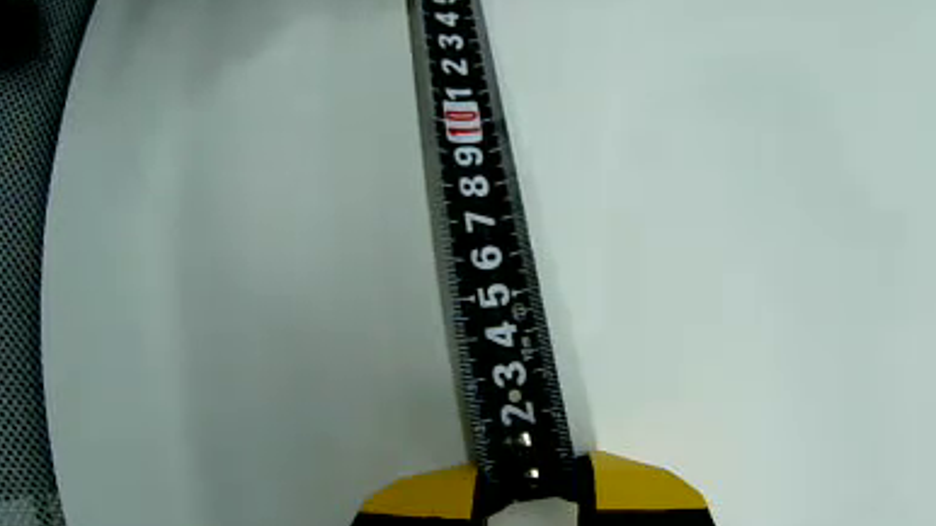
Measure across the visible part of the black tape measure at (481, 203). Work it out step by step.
Actual size ≈ 2.2 cm
Opposite edges: (433, 212), (519, 196)
Size in the image = sqrt((519 - 433)^2 + (212 - 196)^2) = 87 px
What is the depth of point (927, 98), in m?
0.16
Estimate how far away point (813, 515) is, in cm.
11.9
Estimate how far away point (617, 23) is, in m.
0.17
